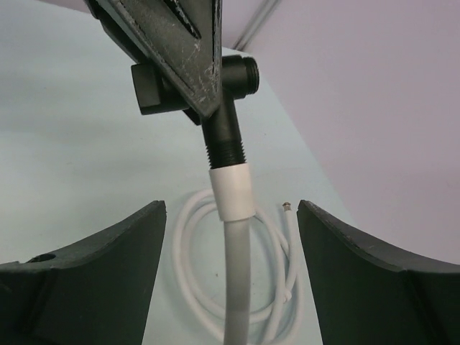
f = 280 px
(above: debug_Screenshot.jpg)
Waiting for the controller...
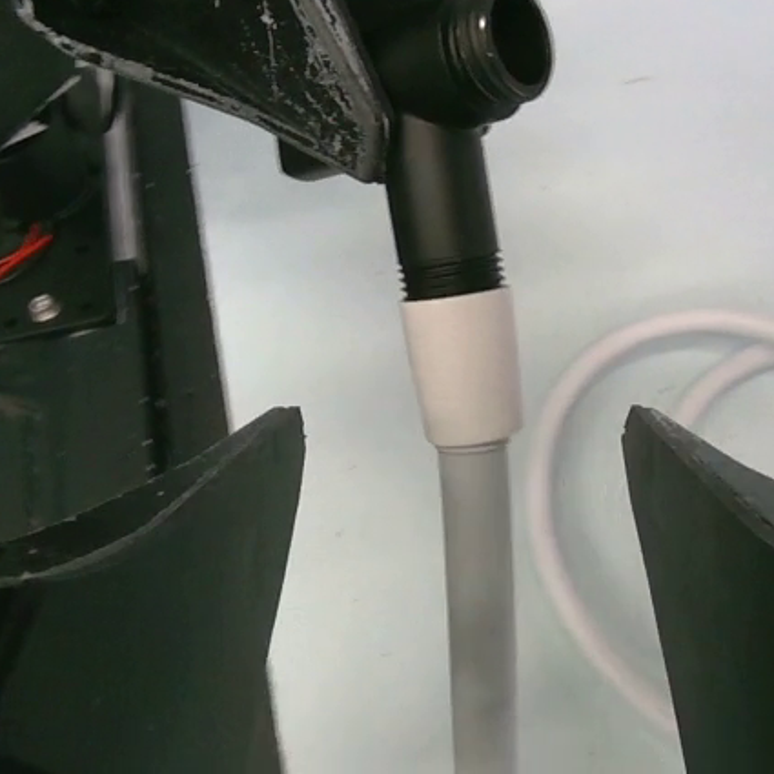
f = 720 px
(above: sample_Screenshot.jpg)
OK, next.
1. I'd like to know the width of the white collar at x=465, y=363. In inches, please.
Approximately 0.8 inches
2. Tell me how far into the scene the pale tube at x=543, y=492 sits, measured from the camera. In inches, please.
Approximately 14.4 inches
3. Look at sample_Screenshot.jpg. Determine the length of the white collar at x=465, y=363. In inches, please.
Approximately 1.1 inches
